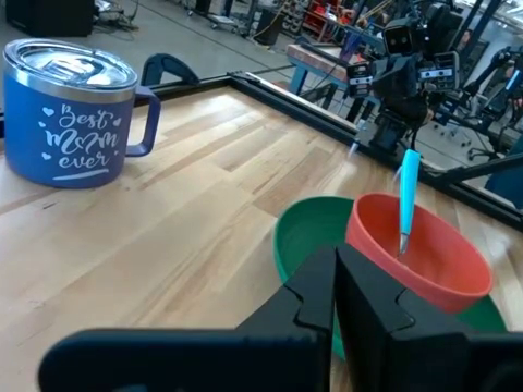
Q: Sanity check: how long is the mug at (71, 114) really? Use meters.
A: It comes to about 0.136 m.
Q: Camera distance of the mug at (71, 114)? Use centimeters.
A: Approximately 29.4 cm.
